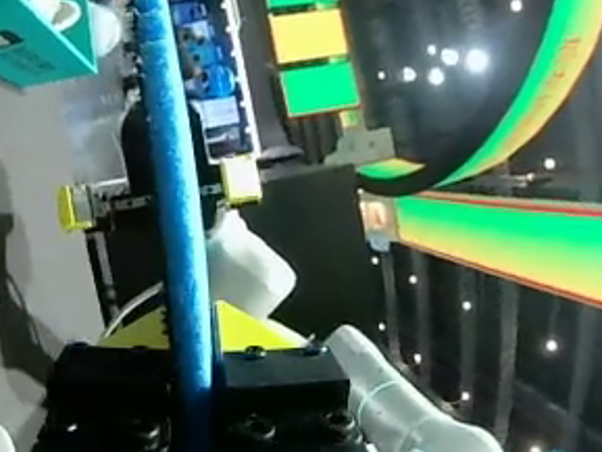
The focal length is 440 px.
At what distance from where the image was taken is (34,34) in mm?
405

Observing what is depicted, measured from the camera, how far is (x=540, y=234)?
4067 mm

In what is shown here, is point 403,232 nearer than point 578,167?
No

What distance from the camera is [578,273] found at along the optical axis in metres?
3.634

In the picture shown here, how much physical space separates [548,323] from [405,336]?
3.064 m

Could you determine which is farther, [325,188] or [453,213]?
[453,213]

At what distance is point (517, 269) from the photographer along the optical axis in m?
4.422

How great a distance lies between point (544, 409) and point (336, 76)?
6.025m

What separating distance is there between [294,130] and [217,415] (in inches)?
275.42

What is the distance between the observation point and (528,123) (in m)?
4.352

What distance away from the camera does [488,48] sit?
477.5 centimetres

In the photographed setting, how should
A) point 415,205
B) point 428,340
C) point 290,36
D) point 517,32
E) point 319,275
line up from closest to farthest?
point 319,275 → point 517,32 → point 415,205 → point 290,36 → point 428,340

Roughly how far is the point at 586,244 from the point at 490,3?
2988mm

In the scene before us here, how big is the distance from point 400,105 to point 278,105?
194.8cm

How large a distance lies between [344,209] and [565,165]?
3.529 m

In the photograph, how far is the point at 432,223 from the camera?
225.53 inches

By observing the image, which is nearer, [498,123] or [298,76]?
[498,123]

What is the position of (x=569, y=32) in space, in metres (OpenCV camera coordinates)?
(2.642, -1.621, 3.315)

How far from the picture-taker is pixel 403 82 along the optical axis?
6378 mm

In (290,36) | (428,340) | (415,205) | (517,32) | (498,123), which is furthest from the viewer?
(428,340)

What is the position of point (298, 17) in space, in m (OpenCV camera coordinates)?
(0.046, -3.283, 6.479)

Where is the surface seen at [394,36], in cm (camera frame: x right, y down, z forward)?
(152.9, -281.5, 623.4)

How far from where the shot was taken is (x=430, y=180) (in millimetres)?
5858
